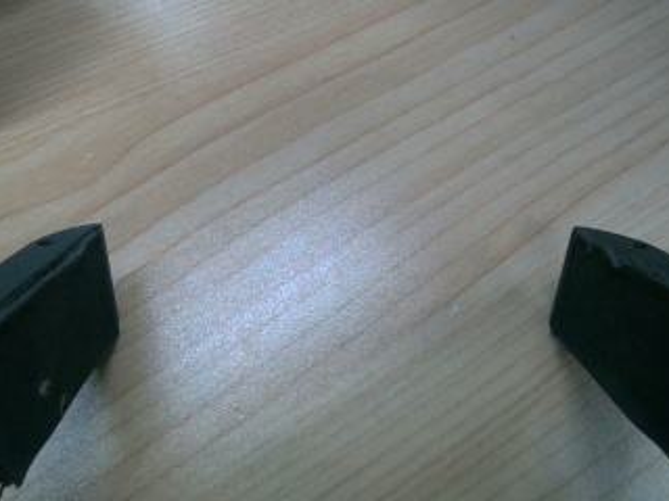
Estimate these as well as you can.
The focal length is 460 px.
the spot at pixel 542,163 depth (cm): 11.8
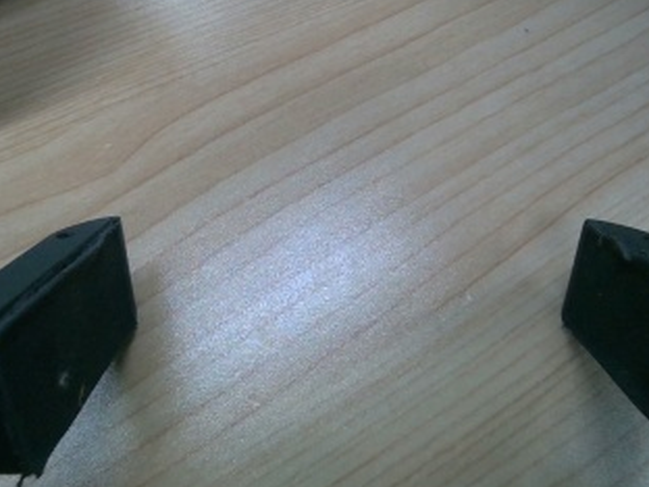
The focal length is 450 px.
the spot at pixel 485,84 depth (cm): 12.4
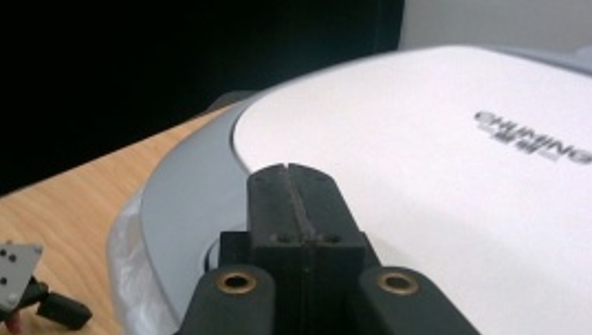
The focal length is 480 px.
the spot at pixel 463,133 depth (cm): 16.1
